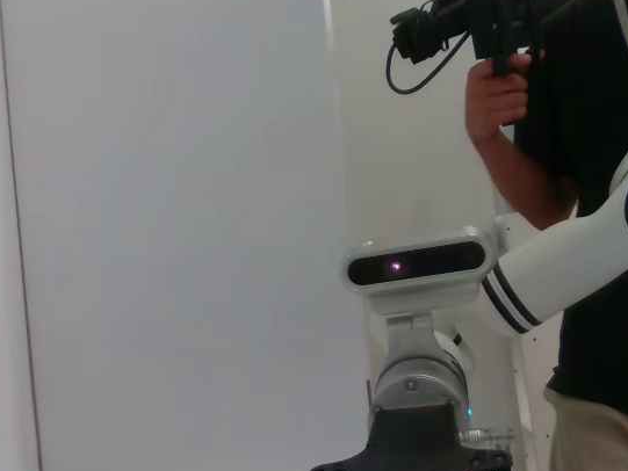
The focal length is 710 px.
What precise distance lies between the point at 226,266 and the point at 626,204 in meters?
0.409

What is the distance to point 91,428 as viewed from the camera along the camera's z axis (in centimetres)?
78.3

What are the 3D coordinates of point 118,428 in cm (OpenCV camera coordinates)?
(-21.3, 21.2, 78.2)

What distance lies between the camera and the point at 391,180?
1633 mm

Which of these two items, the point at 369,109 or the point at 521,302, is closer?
the point at 521,302

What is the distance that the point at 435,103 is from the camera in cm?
163.3

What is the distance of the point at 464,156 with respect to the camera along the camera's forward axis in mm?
1621

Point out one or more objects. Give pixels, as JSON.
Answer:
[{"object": "person", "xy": [604, 182]}]

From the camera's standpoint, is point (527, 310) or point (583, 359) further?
point (583, 359)

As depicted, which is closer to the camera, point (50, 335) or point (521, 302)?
point (521, 302)

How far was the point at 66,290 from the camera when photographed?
2.592ft

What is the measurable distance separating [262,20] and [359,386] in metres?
0.413

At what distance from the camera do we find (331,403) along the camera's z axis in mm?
764

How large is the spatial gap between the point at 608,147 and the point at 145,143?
1.811 ft

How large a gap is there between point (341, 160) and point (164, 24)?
24.7 centimetres

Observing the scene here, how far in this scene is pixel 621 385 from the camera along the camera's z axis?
0.876 m

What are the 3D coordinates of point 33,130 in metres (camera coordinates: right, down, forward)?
(-0.314, -0.118, 0.797)

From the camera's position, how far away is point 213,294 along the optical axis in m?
0.779
